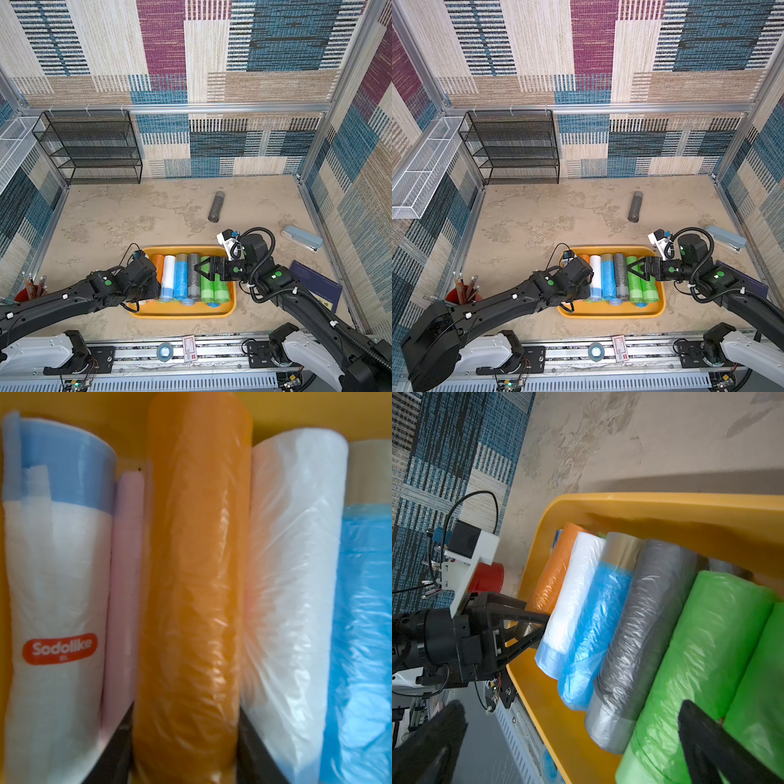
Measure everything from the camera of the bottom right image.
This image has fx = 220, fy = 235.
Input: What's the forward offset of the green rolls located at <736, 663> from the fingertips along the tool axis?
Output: About 1.1 in
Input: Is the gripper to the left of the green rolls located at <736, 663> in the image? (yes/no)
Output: Yes
